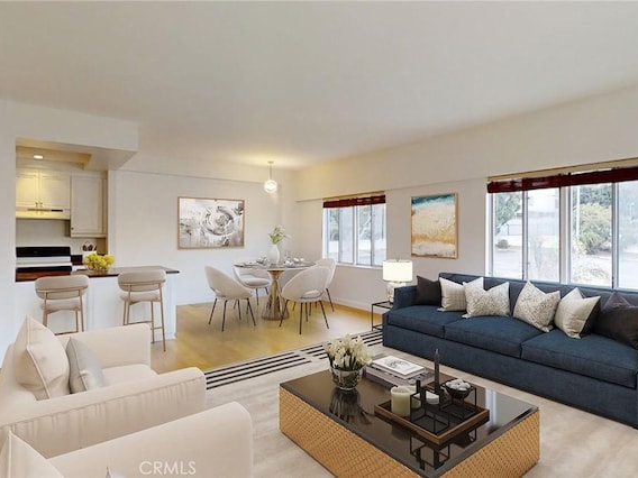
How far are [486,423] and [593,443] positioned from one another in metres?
0.98

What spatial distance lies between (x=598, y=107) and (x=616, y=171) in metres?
0.66

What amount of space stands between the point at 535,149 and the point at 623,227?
45.5 inches

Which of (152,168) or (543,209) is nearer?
(543,209)

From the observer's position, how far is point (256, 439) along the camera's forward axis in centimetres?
236

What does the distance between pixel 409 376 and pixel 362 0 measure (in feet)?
7.70

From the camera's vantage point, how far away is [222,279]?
4925 millimetres

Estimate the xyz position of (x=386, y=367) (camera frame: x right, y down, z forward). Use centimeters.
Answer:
(47, 90, 263)

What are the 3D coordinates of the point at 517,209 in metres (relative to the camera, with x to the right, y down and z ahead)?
(2.41, -0.36, 4.64)

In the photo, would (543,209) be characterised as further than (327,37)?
Yes

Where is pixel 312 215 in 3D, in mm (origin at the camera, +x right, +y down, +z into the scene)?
(-135, -467, 7556)

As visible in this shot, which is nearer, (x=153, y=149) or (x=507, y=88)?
(x=507, y=88)

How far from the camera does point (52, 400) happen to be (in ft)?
4.60

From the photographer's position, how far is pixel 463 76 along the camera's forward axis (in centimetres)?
325

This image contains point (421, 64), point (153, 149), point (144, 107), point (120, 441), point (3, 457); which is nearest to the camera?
point (3, 457)

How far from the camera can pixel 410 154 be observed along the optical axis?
5608 mm

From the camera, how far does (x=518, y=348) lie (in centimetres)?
317

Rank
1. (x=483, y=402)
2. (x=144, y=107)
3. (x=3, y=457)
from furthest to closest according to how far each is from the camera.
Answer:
(x=144, y=107) > (x=483, y=402) > (x=3, y=457)

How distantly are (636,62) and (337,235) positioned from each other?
487 cm

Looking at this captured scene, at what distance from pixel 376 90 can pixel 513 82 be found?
1197 millimetres

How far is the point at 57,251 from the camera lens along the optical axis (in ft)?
20.1

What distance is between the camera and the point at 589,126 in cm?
386

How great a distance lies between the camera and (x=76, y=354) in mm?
1822
